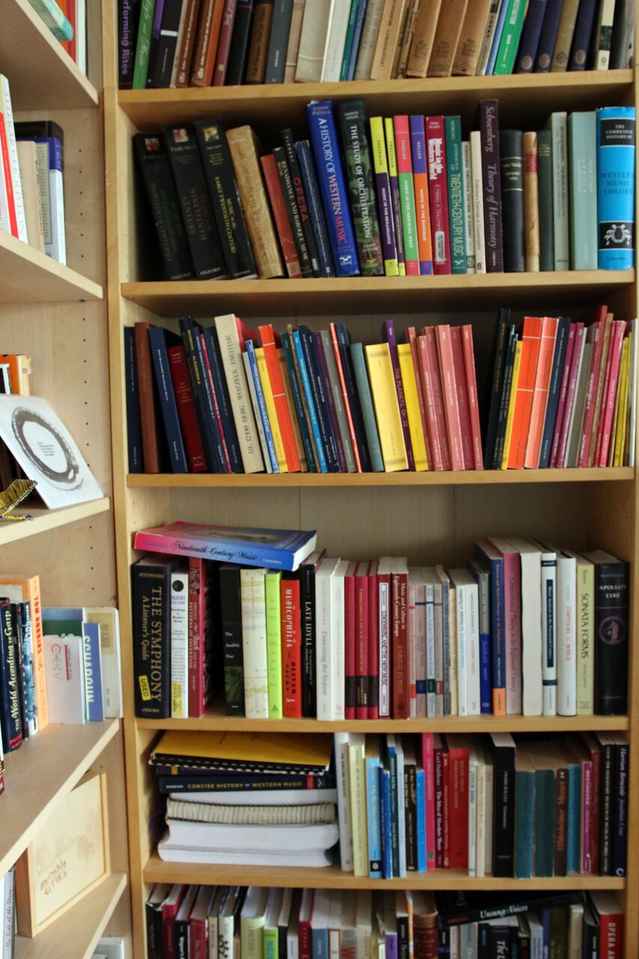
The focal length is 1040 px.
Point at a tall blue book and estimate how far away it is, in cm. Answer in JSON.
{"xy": [333, 188], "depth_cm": 149.9}
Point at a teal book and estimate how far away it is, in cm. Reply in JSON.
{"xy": [581, 191], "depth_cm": 148.2}
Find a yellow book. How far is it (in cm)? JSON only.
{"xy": [393, 173], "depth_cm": 149.7}
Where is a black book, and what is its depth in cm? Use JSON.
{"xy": [153, 634], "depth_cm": 154.1}
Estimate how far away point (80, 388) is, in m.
1.54
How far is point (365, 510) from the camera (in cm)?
176.3
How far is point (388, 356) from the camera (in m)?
1.51
